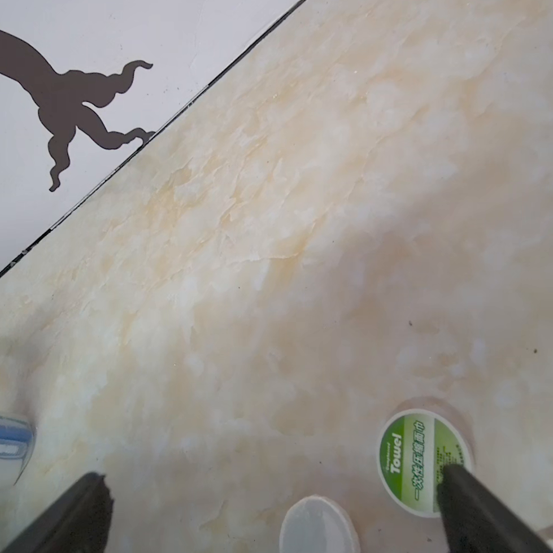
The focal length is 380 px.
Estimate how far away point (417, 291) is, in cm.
23.7
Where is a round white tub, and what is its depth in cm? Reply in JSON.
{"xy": [318, 548], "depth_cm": 20.7}
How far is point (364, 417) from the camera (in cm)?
22.8
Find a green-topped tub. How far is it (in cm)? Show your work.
Position in the image: (426, 462)
Edge pixels: (394, 497), (444, 418)
Span in pixels = √((444 − 394)² + (497 − 418)²) = 93 px
Actual span ≈ 4.7 cm
Distance from the camera = focal length × actual span ÷ span in pixels = 380 × 4.7 ÷ 93 = 19.2 cm
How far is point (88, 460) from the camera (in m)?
0.357
